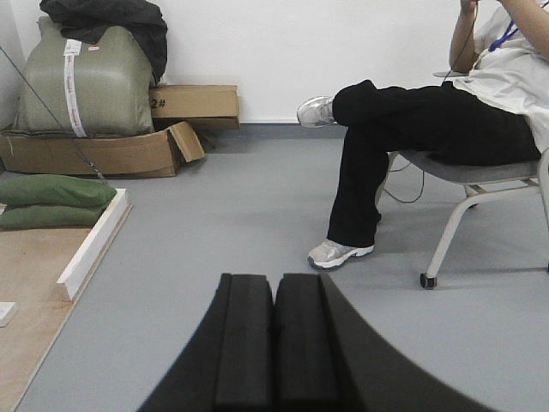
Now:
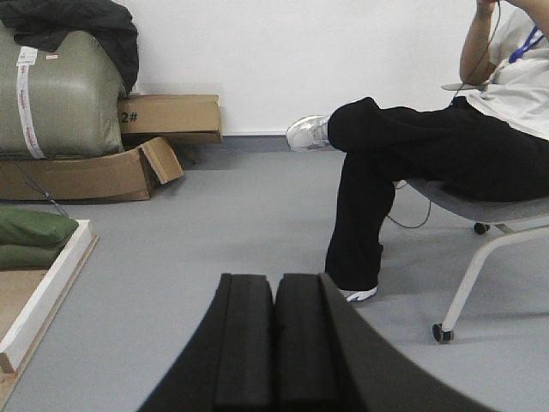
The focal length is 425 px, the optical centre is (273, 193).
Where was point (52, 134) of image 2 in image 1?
[93, 115]
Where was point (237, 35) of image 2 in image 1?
[255, 31]
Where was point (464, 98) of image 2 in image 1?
[451, 82]
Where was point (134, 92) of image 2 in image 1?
[162, 82]
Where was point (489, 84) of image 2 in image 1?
[471, 70]
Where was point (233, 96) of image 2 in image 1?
[250, 87]
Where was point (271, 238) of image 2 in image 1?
[283, 208]
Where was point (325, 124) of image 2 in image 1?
[330, 102]
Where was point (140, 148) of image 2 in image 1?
[168, 129]
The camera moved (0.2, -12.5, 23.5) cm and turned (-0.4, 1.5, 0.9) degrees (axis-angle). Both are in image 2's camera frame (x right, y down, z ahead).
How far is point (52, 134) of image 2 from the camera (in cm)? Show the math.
In image 1: (93, 115)
Lens distortion: small
Without the rotation = (93, 115) rotated by (0.4, -1.5, -0.9) degrees = (78, 114)
Disparity in x = 78 - 52 = 26 px
Pixels from centre = 78 - 273 = -195 px
Depth = (focal length · move right - pixels from centre · move ahead) / disparity = (425 · 0.2 - (-195) · 23.5) / 26 = (85 - (-4582.5)) / 26 = 4667.5 / 26 = 179.5 cm
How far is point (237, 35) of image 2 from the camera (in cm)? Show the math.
In image 1: (255, 31)
Lens distortion: small
Without the rotation = (255, 31) rotated by (0.4, -1.5, -0.9) degrees = (241, 28)
Disparity in y = 28 - 35 = -7 px, too small to triangulate
Depth by eye ≈ 219.7 cm
